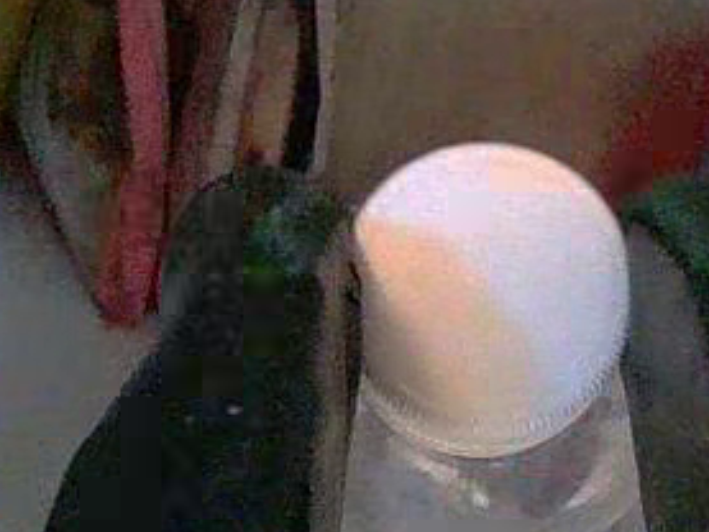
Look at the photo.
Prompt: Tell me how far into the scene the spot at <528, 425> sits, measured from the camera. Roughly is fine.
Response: Somewhere near 4 inches.

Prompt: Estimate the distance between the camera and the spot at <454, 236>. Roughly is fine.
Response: It's roughly 4 inches from the lens.

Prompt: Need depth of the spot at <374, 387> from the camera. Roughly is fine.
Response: Close to 4 inches.

